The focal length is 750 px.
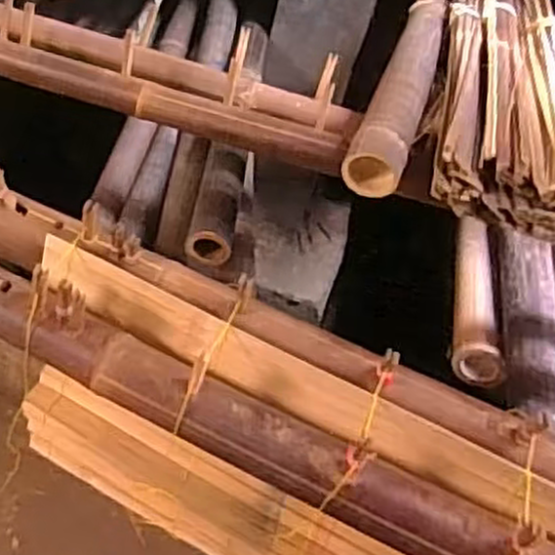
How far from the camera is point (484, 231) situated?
5.377 ft

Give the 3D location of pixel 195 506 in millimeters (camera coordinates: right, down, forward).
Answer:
(-111, 282, 1017)

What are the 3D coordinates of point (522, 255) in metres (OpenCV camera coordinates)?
(0.445, -0.055, 1.539)

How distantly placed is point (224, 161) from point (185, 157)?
0.270 meters

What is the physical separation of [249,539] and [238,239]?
1.648 feet

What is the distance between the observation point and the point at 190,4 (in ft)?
5.796

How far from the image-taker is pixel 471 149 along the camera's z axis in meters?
1.018

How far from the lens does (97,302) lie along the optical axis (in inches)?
33.54

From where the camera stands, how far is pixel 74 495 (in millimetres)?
1630

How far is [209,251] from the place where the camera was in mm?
1271

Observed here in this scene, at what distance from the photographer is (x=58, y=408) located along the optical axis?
3.368ft

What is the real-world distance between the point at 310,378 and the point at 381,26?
41.21 inches

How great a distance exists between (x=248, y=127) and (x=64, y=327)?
0.478m

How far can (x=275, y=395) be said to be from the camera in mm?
841

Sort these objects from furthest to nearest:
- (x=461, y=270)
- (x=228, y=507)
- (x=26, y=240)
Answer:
(x=461, y=270)
(x=228, y=507)
(x=26, y=240)

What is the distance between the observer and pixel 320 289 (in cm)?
224.9

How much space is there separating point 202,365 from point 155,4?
1020 mm

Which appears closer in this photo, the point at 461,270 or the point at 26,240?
the point at 26,240

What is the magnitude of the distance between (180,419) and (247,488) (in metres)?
0.268

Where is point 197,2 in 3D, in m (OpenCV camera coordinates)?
(-0.191, -0.674, 1.770)

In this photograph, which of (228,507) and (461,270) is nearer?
(228,507)

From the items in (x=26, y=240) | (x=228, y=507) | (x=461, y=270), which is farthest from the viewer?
(x=461, y=270)

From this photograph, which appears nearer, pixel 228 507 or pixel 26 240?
pixel 26 240
